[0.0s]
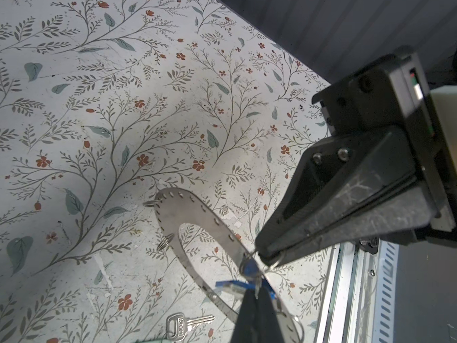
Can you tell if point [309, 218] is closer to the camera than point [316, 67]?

Yes

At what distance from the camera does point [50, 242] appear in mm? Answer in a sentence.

The depth is 267 mm.

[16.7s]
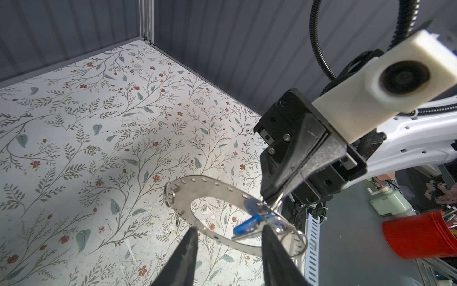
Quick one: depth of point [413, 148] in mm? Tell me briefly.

Close to 283 mm.

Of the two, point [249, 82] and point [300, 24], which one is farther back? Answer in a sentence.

Point [249, 82] is further.

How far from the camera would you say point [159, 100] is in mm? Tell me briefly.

About 505 mm from the camera.

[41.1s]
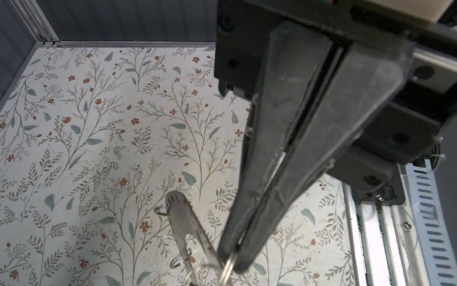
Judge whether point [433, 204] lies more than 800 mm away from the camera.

No

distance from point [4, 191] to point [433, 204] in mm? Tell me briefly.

Roughly 722 mm in a straight line.

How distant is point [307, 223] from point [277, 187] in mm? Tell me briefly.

Somewhere around 343 mm.

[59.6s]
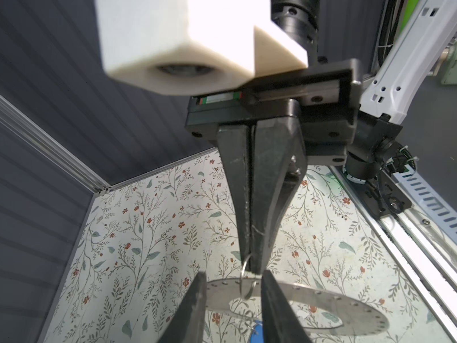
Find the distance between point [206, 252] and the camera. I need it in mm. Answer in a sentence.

I'd say 421 mm.

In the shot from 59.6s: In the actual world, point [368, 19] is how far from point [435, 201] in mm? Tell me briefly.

approx 471 mm

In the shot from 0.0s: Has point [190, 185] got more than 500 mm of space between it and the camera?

No

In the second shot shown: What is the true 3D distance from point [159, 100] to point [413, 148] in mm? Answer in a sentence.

It's about 605 mm.

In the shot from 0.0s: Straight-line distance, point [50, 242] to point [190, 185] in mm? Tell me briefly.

Looks like 159 mm.

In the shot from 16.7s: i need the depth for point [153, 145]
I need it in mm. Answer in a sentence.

I'd say 416 mm.

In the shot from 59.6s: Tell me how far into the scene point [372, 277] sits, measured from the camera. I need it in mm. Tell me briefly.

About 306 mm.

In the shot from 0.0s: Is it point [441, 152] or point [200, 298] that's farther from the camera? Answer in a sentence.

Point [200, 298] is the more distant one.

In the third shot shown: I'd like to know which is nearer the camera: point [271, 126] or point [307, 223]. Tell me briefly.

Point [271, 126].

